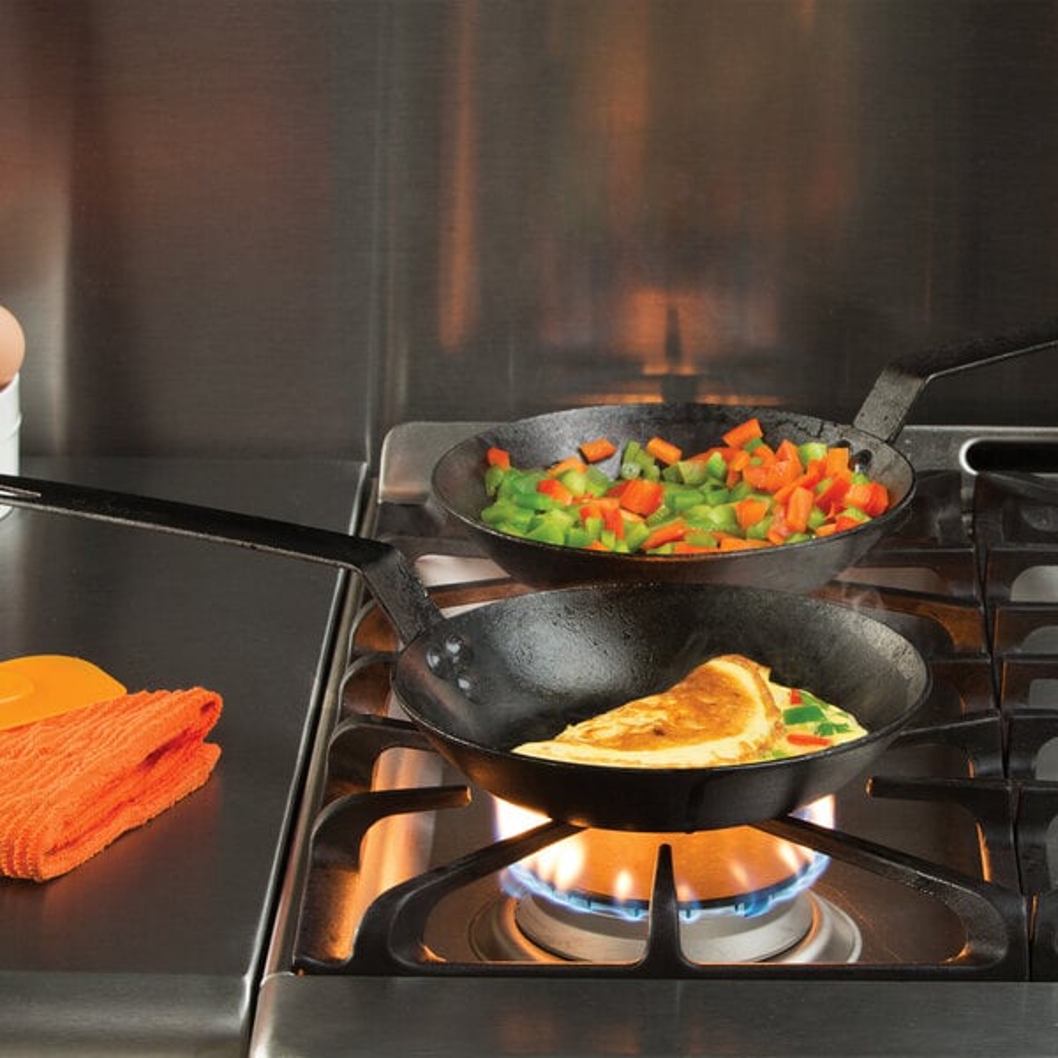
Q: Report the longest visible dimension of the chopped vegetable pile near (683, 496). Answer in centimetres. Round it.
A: 19
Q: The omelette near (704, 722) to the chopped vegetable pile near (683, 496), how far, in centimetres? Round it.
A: 30
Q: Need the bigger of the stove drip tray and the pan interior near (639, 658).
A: pan interior
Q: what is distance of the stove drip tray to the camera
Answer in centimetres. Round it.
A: 102
